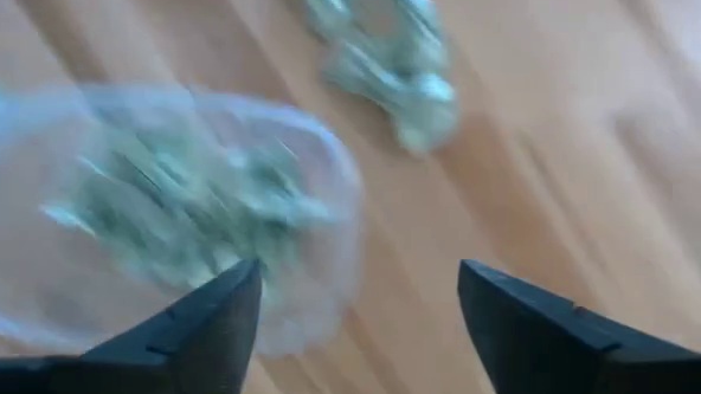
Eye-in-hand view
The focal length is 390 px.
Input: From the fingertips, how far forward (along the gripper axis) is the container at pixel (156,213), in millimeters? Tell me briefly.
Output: 76 millimetres more.
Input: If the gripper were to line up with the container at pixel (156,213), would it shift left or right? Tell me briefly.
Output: It's left for the container at pixel (156,213).
